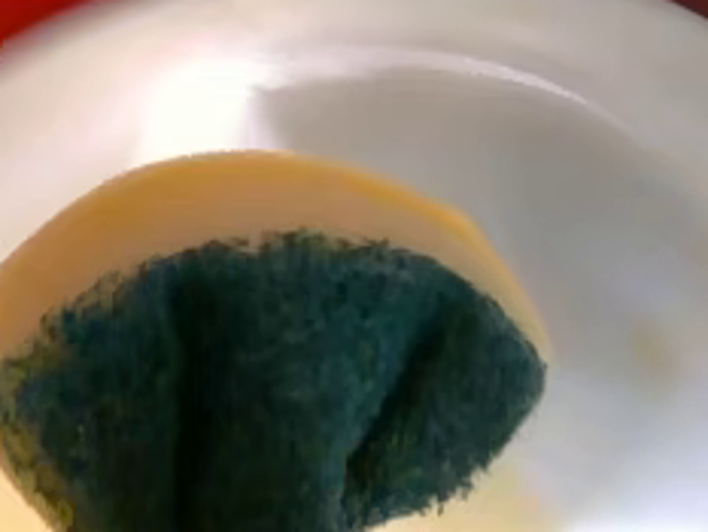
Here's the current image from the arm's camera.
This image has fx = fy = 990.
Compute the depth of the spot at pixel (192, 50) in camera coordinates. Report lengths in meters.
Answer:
0.130m or so.
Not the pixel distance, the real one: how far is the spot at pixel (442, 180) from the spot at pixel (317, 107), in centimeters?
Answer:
They're about 2.1cm apart.
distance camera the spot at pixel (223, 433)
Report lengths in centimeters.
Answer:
It's about 7.7cm away.
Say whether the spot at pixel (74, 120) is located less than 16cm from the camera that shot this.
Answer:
Yep.
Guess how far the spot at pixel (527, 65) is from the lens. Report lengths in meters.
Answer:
That's 0.141m.
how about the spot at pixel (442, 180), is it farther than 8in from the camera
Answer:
Nope.
